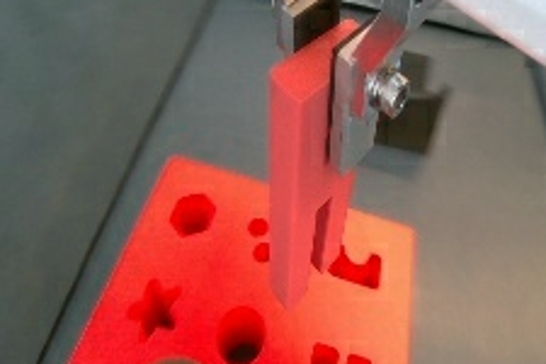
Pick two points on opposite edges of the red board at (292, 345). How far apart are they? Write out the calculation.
Physical size ≈ 23.6 cm
Edge pixels: (82, 335), (409, 351)
Size in pixels = √((409 - 82)² + (351 - 335)²) = 327 px
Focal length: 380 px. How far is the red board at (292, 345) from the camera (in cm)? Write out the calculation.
Depth = focal length × physical size / size in pixels = 380 × 23.6 / 327 = 27.4 cm
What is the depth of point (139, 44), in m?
0.45
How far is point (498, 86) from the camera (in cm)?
53.8
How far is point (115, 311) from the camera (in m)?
0.28
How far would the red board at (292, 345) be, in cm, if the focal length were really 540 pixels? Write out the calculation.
Depth = focal length × physical size / size in pixels = 540 × 23.6 / 327 = 39.0 cm
